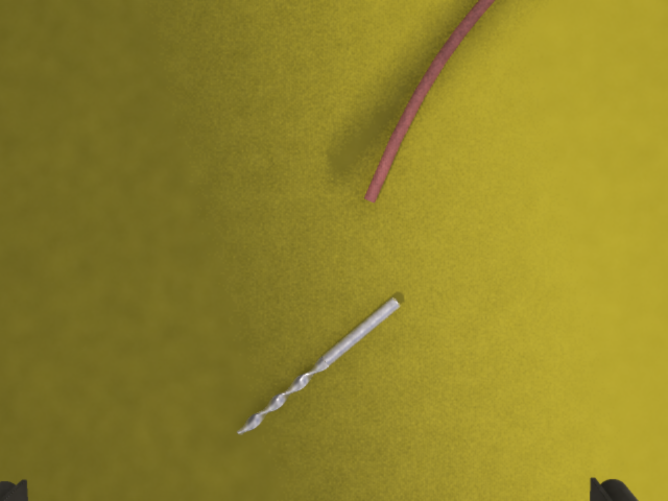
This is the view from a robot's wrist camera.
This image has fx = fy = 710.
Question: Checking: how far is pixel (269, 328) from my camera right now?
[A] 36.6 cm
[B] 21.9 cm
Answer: B

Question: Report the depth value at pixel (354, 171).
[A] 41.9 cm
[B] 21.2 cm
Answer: B

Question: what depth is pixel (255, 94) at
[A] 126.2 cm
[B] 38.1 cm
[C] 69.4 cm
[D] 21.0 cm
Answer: D

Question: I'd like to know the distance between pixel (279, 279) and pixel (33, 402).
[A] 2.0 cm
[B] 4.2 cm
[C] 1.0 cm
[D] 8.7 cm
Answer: D

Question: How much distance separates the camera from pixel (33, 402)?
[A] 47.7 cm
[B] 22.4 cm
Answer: B

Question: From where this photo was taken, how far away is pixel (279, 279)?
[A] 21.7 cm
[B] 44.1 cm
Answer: A

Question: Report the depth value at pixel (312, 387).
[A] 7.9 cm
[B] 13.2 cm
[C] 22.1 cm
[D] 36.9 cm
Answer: C

